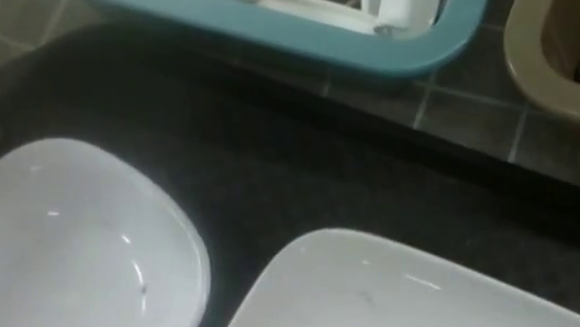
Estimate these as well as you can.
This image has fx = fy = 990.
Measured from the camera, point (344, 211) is 45.7 centimeters away.
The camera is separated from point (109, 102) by 49.4 centimeters.
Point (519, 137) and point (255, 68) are 13.2 centimeters apart.
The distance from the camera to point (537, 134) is 46.0 centimeters.
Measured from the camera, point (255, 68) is 49.3 centimeters away.
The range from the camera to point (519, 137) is 46.0 centimeters.
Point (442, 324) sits 41.9 centimeters from the camera.
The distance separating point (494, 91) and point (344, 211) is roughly 9.4 centimeters.
